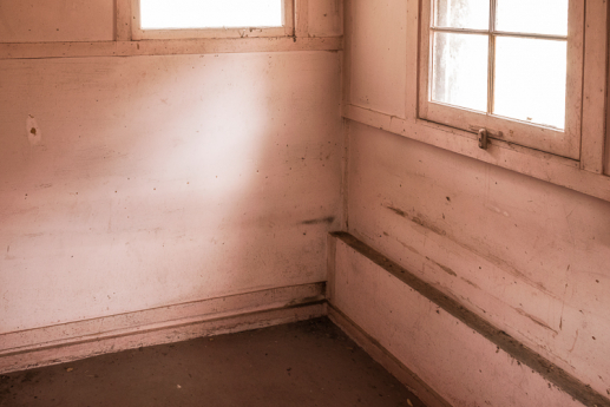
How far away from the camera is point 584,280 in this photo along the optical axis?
283cm

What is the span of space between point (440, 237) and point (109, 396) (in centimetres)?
203

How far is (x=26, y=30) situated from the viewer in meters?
3.84

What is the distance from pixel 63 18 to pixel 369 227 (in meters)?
2.22

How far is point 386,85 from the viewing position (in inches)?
162

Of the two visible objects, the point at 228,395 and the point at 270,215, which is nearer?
the point at 228,395

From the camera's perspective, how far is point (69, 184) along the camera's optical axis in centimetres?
411

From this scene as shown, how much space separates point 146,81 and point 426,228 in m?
1.85

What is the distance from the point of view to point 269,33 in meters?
4.37

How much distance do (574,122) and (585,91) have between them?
0.14 meters

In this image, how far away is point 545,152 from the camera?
9.62 feet

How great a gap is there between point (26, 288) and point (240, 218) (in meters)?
1.35

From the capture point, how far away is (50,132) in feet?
13.2

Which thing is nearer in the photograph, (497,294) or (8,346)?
(497,294)

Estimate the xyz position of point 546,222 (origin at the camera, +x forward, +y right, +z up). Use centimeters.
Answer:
(300, 104, -8)

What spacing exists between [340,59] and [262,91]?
0.58 metres

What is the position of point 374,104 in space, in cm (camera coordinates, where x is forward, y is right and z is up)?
(426, 43, 61)

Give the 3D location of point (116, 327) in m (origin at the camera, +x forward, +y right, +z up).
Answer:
(4.39, -1.18, -0.77)

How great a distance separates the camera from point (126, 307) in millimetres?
4385

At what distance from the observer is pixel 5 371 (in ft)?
13.6

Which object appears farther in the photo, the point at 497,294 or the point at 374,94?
the point at 374,94
